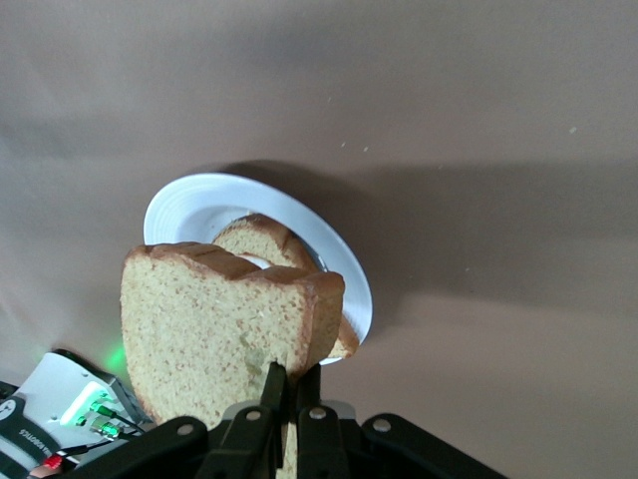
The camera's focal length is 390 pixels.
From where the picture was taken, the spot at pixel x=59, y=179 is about 39.1 centimeters away.
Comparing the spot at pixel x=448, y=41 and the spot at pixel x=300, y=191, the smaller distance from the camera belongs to the spot at pixel x=448, y=41.
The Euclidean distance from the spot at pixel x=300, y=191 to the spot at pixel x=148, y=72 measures 14.1 centimeters.
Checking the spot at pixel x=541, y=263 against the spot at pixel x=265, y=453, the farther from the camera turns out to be the spot at pixel x=541, y=263.
